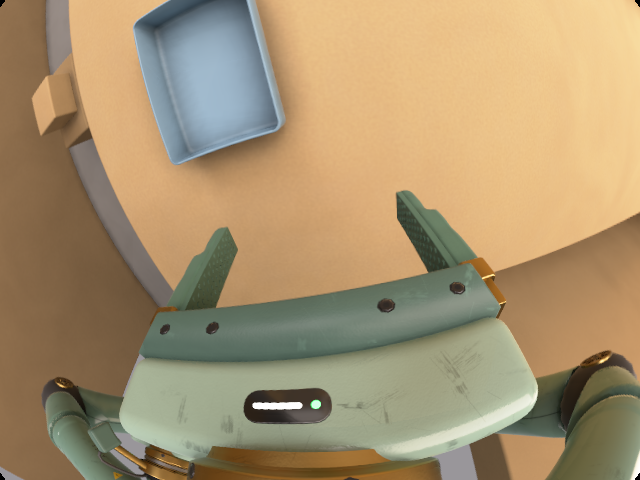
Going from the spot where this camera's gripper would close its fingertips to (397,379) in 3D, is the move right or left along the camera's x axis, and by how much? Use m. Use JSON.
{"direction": "right", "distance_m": 0.021}

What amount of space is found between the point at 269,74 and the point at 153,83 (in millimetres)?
145

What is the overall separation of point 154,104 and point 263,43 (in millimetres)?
140

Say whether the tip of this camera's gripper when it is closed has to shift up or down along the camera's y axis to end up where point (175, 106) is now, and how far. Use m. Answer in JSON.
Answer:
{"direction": "up", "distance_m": 0.160}

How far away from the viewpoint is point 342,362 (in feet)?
0.16

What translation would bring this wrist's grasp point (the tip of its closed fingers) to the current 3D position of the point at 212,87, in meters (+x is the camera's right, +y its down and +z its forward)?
(-0.125, -0.173, 0.075)

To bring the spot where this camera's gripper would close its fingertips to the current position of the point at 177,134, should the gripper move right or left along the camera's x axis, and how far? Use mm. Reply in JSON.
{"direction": "left", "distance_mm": 174}

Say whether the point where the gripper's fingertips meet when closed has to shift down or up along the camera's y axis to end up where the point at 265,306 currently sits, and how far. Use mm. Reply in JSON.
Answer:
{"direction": "down", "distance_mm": 31}

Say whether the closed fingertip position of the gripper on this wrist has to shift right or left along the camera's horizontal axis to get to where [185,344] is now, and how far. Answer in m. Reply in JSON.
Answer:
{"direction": "left", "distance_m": 0.035}

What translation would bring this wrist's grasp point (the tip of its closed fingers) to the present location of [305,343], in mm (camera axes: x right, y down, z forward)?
(2, 37, -98)

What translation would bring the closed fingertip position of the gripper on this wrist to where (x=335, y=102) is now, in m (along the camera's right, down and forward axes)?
(0.024, -0.154, 0.102)

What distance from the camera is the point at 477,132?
26.7 cm

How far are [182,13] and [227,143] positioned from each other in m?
0.20

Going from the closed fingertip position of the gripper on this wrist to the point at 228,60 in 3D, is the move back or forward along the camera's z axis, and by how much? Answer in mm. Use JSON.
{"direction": "forward", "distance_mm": 58}

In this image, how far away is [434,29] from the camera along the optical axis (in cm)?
19.1

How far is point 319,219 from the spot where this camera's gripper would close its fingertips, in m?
0.19

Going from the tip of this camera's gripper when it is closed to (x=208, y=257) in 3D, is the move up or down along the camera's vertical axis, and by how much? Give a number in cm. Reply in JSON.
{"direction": "down", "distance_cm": 2.1}

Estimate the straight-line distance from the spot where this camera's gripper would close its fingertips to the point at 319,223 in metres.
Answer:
0.20

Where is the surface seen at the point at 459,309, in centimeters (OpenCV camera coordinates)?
(3.5, 1.7, 5.1)

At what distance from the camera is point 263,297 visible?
0.43 meters
